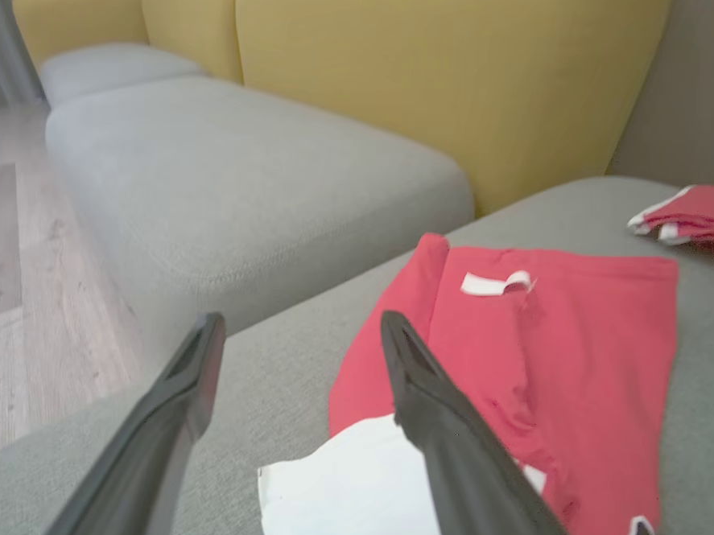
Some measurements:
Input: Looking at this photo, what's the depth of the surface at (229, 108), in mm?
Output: ~868 millimetres
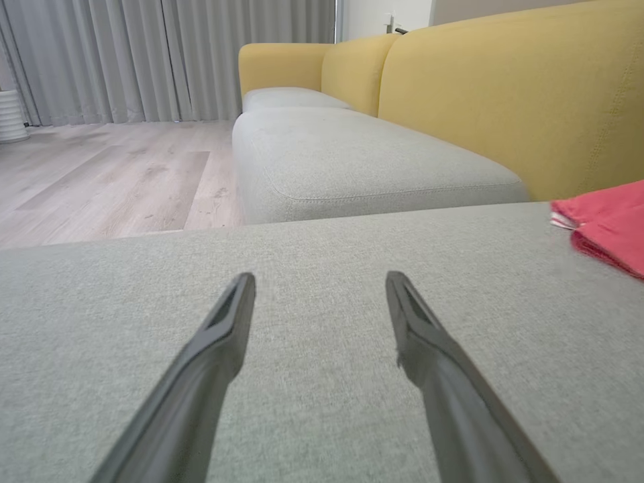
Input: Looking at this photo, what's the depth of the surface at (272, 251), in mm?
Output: ~295 millimetres
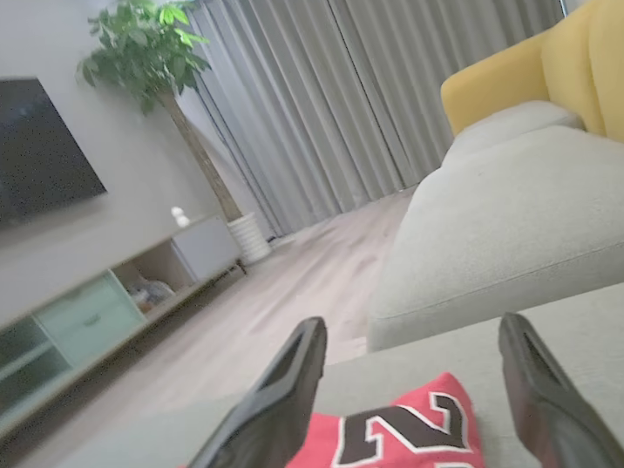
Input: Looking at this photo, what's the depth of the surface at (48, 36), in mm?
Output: ~3150 millimetres
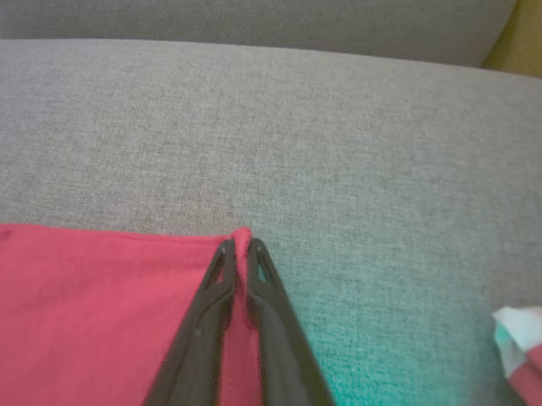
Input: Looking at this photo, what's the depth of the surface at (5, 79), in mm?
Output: ~135 millimetres
